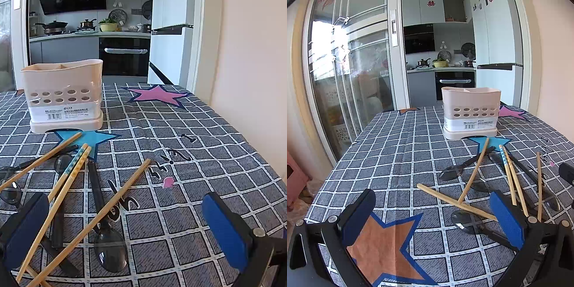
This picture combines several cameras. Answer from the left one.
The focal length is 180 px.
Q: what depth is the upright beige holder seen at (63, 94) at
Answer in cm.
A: Looks like 29.4cm.
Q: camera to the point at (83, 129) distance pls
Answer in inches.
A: 13.3in or so.
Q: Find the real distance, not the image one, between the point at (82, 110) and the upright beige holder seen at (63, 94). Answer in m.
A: ~0.047m
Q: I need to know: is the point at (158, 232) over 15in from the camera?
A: No
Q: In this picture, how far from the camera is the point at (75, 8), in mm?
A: Estimated at 1766mm.
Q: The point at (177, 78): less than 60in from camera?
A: Yes
